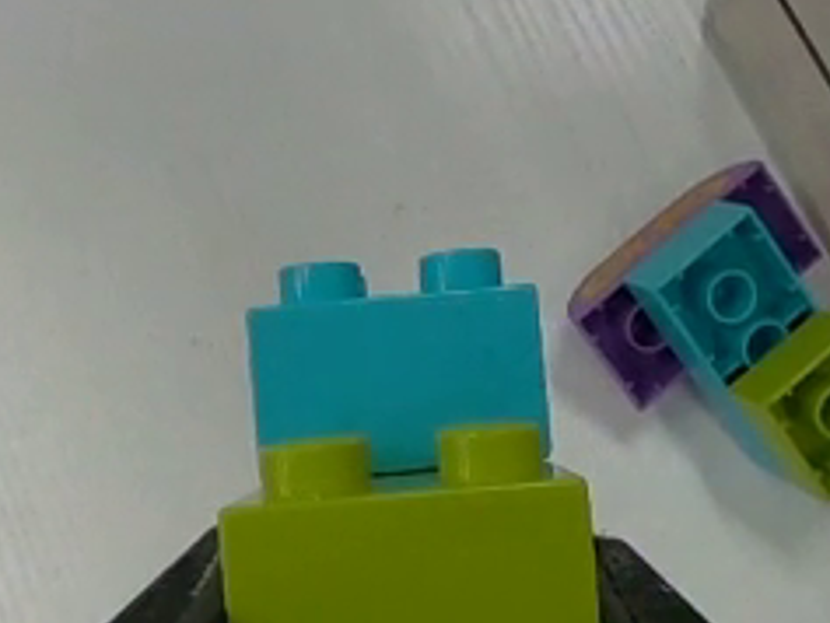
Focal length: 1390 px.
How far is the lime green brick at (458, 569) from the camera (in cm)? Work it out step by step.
True size: about 3.2 cm
Edge pixels: (224, 590), (594, 557)
Size in pixels = sqrt((594 - 224)^2 + (590 - 557)^2) = 371 px
Distance from the camera = focal length * true size / size in pixels = 1390 * 3.2 / 371 = 12.0 cm
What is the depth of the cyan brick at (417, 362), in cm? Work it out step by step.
True size: about 3.1 cm
Edge pixels: (254, 377), (540, 351)
Size in pixels = sqrt((540 - 254)^2 + (377 - 351)^2) = 287 px
Distance from the camera = focal length * true size / size in pixels = 1390 * 3.1 / 287 = 15.0 cm
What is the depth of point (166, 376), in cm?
38.1
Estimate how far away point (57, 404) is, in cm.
38.2
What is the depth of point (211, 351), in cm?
38.1
